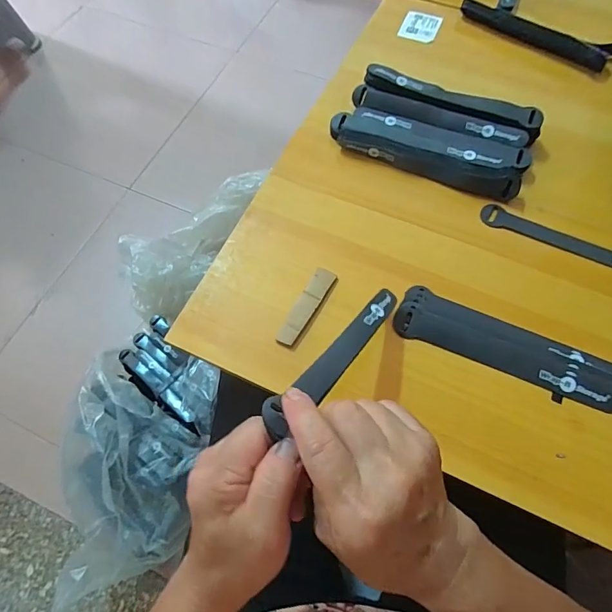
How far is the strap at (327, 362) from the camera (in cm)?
30.2
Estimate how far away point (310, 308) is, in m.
0.391
